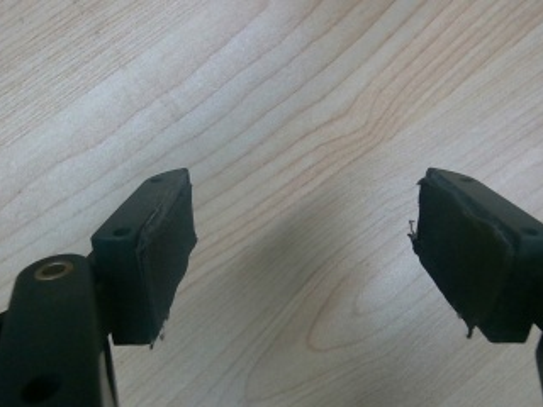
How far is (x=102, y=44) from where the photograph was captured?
5.84 inches

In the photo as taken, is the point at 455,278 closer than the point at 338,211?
Yes

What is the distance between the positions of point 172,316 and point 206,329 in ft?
0.045

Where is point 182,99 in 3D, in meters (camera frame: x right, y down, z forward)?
(-0.035, -0.041, 0.147)

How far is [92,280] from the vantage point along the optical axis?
7.0 cm

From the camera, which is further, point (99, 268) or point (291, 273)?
point (291, 273)

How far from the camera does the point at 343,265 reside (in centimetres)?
14.1

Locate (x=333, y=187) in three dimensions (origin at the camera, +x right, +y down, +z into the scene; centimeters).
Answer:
(2.4, -0.6, 14.3)

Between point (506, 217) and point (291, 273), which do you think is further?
point (291, 273)

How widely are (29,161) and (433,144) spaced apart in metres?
0.159

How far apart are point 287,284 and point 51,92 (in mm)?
119

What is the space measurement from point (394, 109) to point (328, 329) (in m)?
0.090

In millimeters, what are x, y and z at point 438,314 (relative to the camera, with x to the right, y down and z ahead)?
(64, 43, 139)

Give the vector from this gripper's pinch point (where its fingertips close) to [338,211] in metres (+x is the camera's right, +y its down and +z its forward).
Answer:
(0.018, 0.008, 0.035)

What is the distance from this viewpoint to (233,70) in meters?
0.147

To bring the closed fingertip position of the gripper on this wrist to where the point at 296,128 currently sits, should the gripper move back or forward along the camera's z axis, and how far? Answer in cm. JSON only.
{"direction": "forward", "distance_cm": 3.8}

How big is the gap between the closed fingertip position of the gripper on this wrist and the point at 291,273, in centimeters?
4.6

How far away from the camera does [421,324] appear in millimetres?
139

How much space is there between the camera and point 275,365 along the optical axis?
13.8 centimetres

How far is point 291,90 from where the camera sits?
0.480ft

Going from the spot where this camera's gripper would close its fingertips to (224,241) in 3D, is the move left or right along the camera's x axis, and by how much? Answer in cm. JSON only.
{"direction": "left", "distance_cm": 2.6}

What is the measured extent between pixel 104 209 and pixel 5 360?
0.096 m

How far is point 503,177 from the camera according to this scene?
0.143m

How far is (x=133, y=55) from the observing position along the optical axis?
0.148 meters
